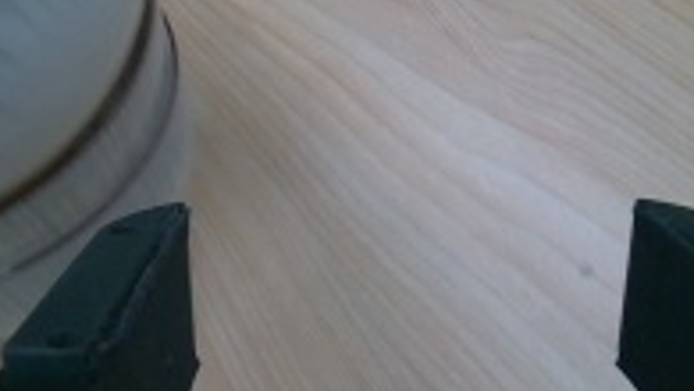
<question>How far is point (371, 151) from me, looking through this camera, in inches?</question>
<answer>Roughly 10.1 inches.</answer>
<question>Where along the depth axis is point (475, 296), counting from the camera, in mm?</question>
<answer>Roughly 227 millimeters.</answer>
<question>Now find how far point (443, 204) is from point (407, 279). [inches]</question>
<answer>Roughly 1.1 inches.</answer>
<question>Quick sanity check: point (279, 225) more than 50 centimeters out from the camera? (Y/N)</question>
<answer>N.</answer>
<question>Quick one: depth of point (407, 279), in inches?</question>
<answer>Roughly 9.1 inches.</answer>
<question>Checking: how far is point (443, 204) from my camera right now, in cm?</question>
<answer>Roughly 24.4 centimeters.</answer>
